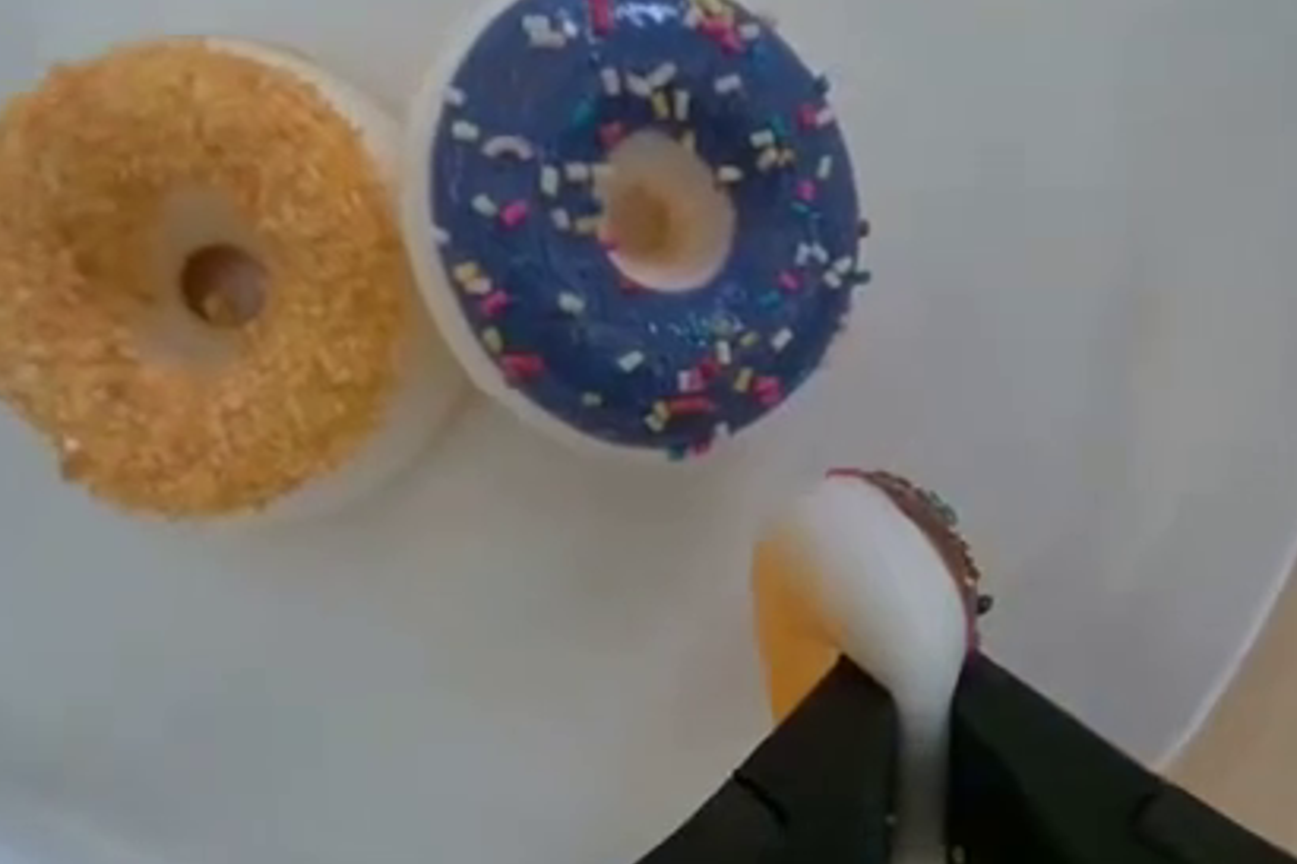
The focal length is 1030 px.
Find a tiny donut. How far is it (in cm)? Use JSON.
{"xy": [627, 200], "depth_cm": 10.0}
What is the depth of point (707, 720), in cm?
13.6
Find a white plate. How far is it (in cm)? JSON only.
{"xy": [409, 697], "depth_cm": 12.7}
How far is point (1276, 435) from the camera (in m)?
0.14
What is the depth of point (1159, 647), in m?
0.14
